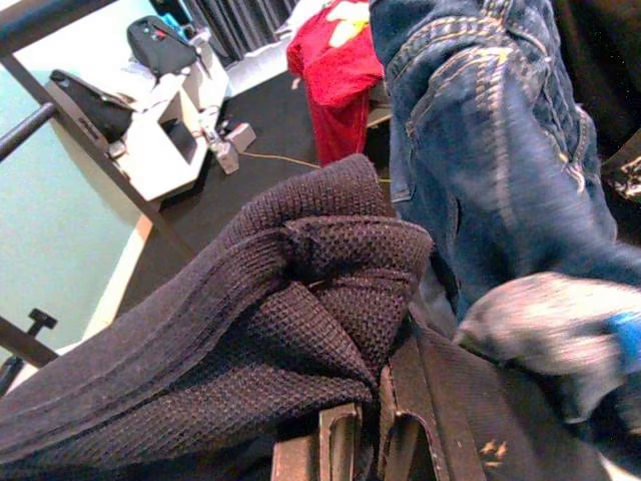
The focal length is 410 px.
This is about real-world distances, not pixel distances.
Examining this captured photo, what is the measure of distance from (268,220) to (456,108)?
0.165 m

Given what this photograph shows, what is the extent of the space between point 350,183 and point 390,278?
1.9 cm

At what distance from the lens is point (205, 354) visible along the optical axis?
0.226 ft

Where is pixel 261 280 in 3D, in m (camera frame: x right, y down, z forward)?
(-0.010, 0.008, 0.067)

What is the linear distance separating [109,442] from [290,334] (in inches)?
1.54

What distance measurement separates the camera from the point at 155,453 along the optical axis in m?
0.070

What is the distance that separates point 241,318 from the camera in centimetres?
6.8

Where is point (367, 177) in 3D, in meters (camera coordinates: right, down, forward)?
(0.009, -0.011, 0.077)

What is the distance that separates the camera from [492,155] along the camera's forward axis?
0.194m

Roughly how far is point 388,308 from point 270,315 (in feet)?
0.068

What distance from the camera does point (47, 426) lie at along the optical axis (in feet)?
0.252

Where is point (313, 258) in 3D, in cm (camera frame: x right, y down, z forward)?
(-0.1, 0.4, 7.1)

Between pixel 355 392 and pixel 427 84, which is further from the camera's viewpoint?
pixel 427 84

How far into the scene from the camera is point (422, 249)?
7.8 centimetres

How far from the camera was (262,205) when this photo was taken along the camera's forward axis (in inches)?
2.83

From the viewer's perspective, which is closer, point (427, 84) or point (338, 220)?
point (338, 220)

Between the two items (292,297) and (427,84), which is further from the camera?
(427,84)

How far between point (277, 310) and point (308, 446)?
0.021 m

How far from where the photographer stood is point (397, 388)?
0.222 feet

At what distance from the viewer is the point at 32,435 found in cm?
7.7

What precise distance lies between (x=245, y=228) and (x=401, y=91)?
0.190m
